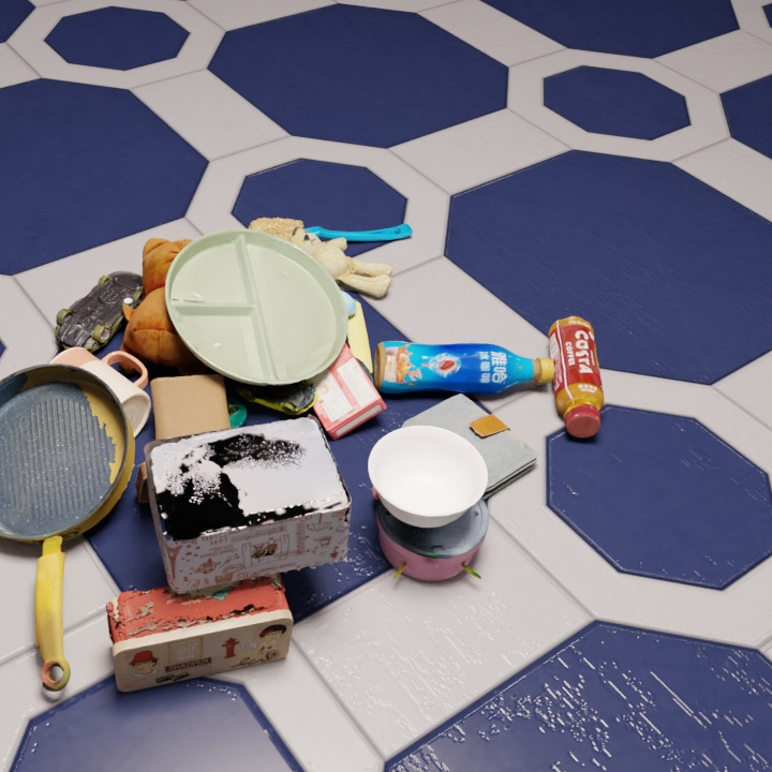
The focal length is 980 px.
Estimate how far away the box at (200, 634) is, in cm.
93.3
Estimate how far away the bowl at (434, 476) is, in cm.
100.0
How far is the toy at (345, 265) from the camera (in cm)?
136.0
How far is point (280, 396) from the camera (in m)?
1.174
